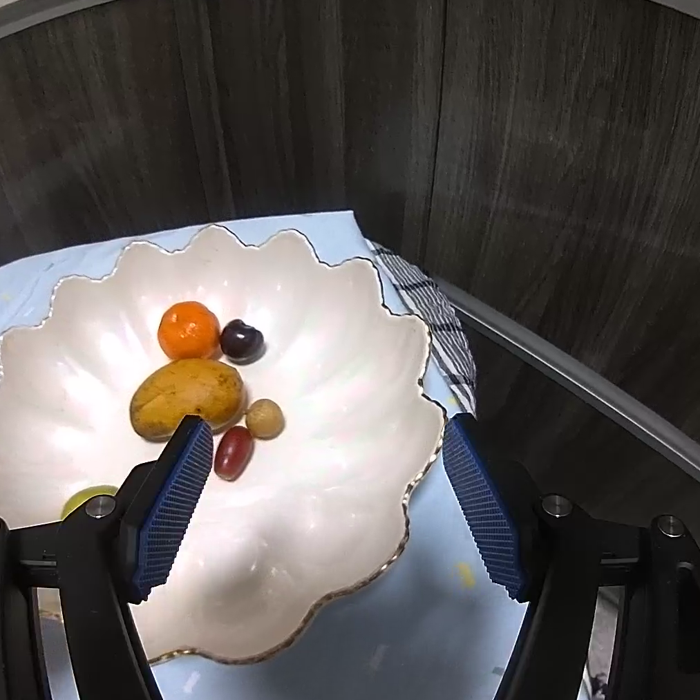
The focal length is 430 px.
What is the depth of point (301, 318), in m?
0.293
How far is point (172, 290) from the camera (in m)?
0.307
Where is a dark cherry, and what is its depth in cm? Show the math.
Location: (242, 342)
Edge pixels: (222, 331), (260, 354)
Size in pixels = √((260 − 222)² + (354 − 331)²) = 44 px
Actual size ≈ 3.0 cm
Depth = focal length × actual size / size in pixels = 430 × 3.0 / 44 = 29.3 cm
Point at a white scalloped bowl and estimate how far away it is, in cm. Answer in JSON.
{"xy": [314, 519], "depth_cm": 20.6}
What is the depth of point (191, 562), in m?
0.190
